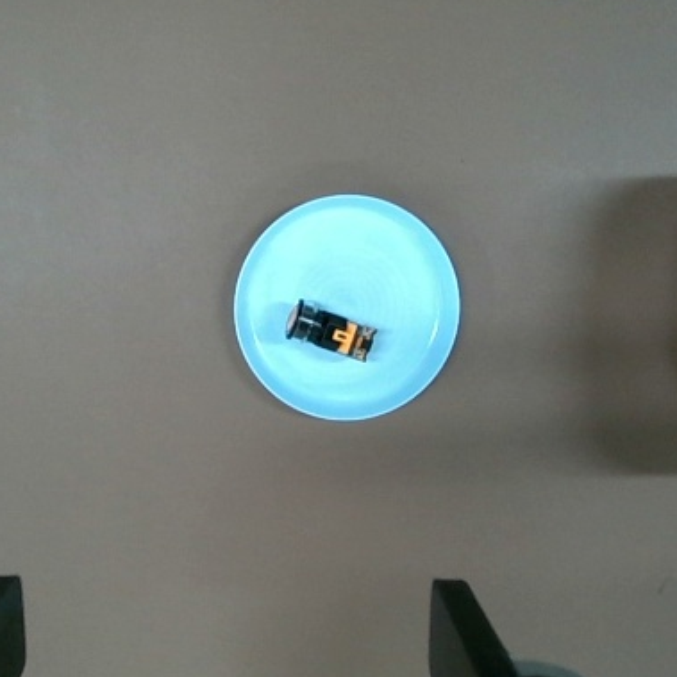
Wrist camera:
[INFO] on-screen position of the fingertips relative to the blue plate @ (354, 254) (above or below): below
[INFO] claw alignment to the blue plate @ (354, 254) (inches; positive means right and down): [3.2, -4.3]
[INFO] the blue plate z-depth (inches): 22.9
